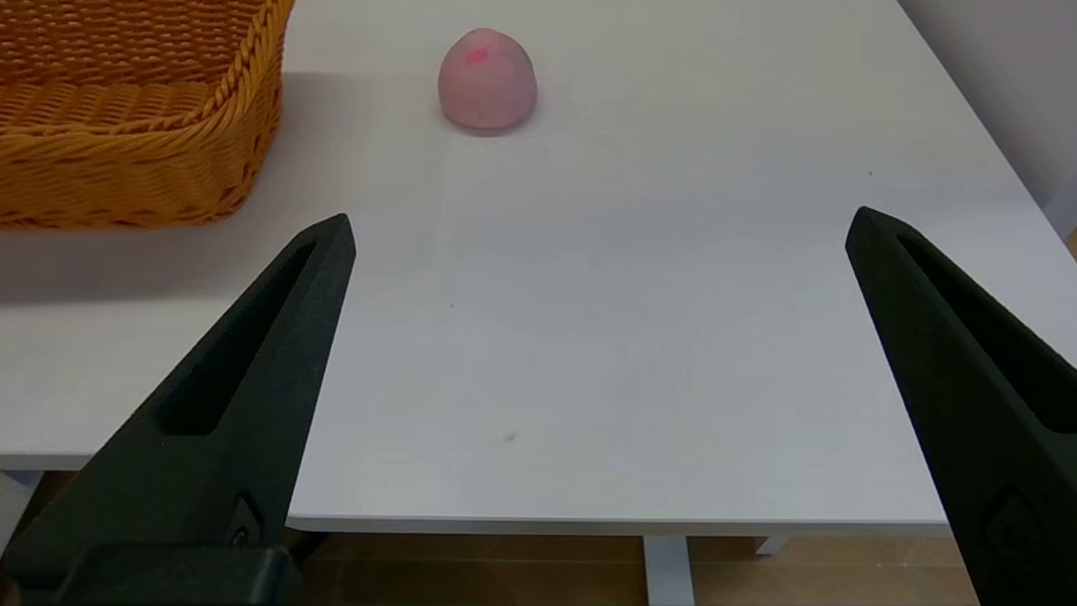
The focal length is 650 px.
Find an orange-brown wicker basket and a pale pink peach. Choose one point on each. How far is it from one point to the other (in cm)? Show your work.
Orange-brown wicker basket: pixel (75, 84), depth ~ 44.1 cm
Pale pink peach: pixel (488, 79), depth ~ 38.2 cm
Offset in the image plane ~ 28.8 cm
Depth offset = 44.1 - 38.2 = 5.9 cm
Distance = sqrt(offset in the image plane**2 + depth offset**2) = sqrt(28.8**2 + 5.9**2) = 29.4 cm
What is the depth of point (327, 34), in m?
0.494
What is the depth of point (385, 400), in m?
0.285
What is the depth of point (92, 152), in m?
0.294
